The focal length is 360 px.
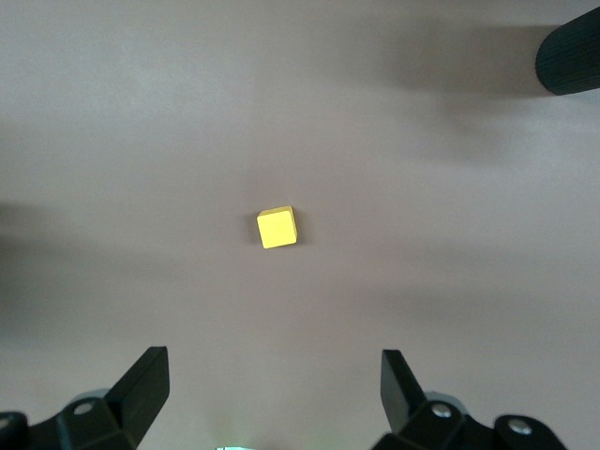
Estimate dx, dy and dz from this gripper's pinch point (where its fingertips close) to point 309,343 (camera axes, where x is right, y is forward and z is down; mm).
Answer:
(24, 458, 141)

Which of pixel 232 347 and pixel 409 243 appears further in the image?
pixel 232 347

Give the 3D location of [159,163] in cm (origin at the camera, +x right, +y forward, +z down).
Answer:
(-22.0, 55.8, -9.7)

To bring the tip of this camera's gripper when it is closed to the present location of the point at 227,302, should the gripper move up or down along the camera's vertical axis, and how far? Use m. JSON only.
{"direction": "down", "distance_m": 0.067}

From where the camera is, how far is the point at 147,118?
54.3 centimetres

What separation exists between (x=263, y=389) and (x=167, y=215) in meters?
0.35

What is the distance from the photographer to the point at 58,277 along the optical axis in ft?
1.97

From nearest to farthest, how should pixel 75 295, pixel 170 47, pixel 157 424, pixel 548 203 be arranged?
pixel 170 47, pixel 548 203, pixel 75 295, pixel 157 424

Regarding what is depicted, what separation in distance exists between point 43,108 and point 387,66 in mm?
517

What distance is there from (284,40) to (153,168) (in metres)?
0.27

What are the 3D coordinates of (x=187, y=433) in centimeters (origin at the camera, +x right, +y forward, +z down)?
(-21.4, 66.7, 38.4)

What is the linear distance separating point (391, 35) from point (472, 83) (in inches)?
5.43

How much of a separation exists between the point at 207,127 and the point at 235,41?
12.9cm

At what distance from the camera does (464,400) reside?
64.3 centimetres

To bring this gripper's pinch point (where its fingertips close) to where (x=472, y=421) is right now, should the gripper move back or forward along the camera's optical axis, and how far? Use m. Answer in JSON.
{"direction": "back", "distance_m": 0.058}

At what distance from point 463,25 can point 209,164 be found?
1.379ft

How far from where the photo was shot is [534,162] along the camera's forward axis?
551 millimetres

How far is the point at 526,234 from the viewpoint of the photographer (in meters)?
0.58

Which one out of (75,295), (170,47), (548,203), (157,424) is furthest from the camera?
(157,424)

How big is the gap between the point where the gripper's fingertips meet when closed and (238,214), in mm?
428

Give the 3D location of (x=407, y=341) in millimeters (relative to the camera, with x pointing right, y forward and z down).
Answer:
(180, 619, 197)

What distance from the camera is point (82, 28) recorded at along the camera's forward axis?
20.34 inches

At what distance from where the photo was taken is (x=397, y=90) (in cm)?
53.1

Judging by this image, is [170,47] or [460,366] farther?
[460,366]

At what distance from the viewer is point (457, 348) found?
620 mm

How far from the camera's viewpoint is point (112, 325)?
2.031 feet

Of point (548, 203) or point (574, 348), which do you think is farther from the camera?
point (574, 348)
